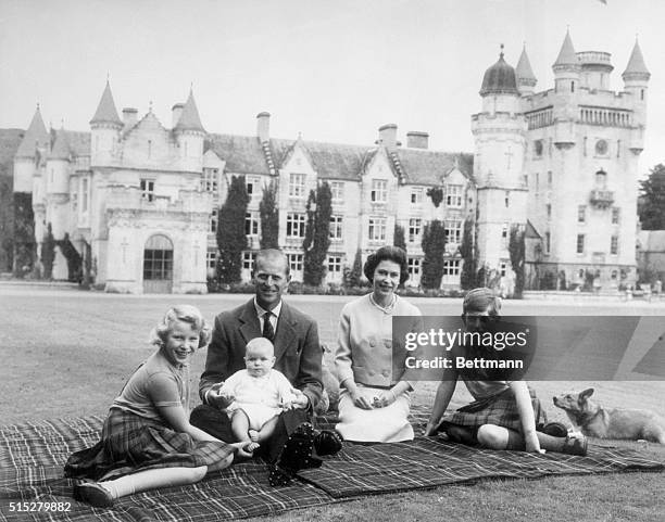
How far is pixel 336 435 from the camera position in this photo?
4.52m

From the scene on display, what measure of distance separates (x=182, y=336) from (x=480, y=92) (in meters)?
5.00

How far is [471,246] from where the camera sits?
1386 centimetres

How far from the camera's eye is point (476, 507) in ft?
12.6

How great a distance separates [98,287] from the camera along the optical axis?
27.1 feet

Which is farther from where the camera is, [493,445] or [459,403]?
[459,403]

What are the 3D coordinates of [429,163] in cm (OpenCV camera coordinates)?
(146, -147, 1168)

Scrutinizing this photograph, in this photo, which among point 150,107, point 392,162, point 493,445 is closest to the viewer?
point 493,445

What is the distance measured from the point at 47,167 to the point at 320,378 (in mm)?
4977

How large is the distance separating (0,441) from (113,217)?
5432 millimetres

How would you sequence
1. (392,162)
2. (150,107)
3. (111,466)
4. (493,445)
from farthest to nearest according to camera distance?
(392,162)
(150,107)
(493,445)
(111,466)

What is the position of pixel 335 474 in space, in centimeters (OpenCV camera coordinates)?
(1, 115, 418)

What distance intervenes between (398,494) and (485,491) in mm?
476

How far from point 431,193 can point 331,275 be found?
3.32 m

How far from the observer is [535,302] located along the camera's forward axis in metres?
11.7

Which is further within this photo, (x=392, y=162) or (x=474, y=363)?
(x=392, y=162)

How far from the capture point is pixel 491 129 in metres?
10.3

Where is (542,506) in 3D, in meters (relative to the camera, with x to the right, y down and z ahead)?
(1.05, 1.22, 3.88)

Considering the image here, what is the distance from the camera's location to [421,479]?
13.6 ft

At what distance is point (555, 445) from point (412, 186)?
32.5ft

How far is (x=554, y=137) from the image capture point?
15.1m

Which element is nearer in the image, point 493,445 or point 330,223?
point 493,445

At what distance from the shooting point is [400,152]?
31.6 ft
